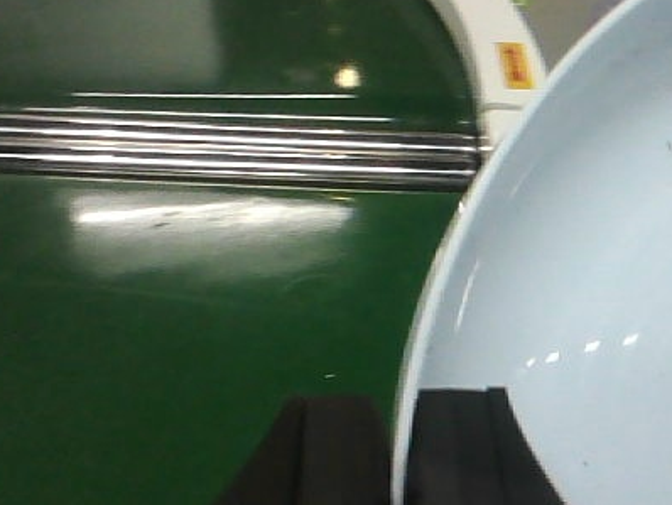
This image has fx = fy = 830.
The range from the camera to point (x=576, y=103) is 14 cm.
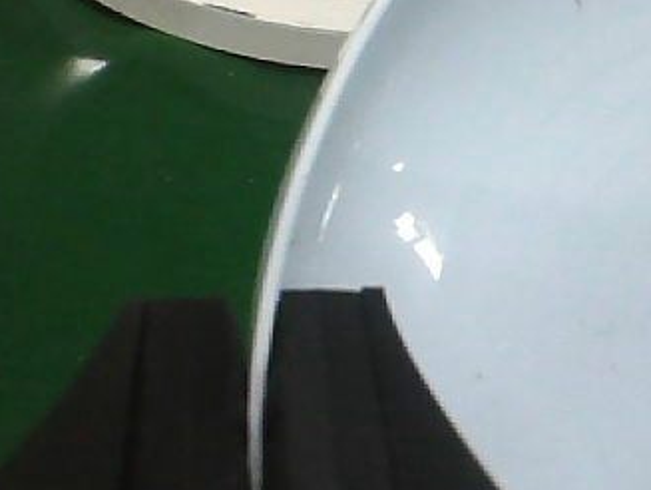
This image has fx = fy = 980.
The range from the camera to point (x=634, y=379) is 17 cm.
